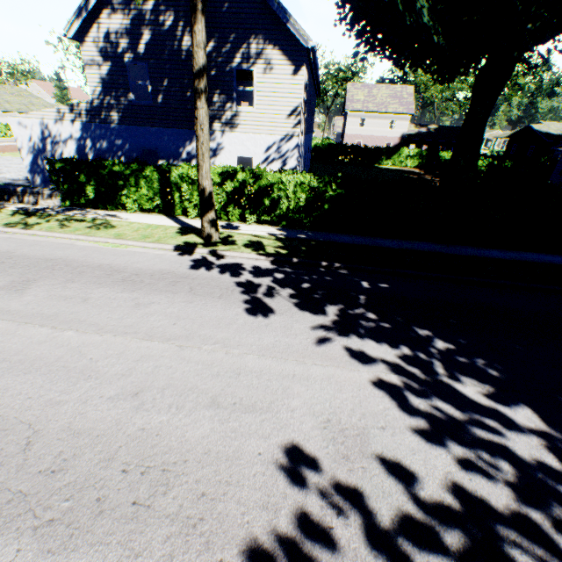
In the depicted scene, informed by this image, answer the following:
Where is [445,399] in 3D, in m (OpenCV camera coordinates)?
(2.77, 2.00, 4.72)

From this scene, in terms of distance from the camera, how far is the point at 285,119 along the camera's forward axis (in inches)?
512

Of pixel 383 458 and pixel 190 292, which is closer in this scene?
pixel 383 458

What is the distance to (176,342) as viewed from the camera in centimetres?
557

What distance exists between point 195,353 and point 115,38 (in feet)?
49.5

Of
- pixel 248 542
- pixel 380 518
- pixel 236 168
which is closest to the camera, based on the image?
pixel 248 542

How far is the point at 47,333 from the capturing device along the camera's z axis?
560 centimetres

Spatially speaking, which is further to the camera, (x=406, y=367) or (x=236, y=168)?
(x=236, y=168)

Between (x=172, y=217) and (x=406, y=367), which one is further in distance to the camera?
(x=172, y=217)

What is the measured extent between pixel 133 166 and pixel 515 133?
6781cm

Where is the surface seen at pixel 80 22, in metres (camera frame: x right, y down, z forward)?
(-8.53, -10.99, 11.95)

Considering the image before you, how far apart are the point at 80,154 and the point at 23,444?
16.2 meters

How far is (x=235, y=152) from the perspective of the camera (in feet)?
45.7

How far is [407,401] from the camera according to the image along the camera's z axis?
4648 millimetres

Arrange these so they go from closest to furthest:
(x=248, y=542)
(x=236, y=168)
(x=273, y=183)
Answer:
(x=248, y=542) → (x=273, y=183) → (x=236, y=168)

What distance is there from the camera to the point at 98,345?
17.6 feet

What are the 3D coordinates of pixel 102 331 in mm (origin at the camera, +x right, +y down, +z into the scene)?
(-3647, 1030, 5734)

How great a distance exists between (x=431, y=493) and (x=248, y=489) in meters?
2.25

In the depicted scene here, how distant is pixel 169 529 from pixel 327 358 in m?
3.39

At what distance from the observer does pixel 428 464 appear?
12.4ft

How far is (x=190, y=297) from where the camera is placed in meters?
7.04

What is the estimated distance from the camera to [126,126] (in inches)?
554

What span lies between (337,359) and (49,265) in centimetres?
842
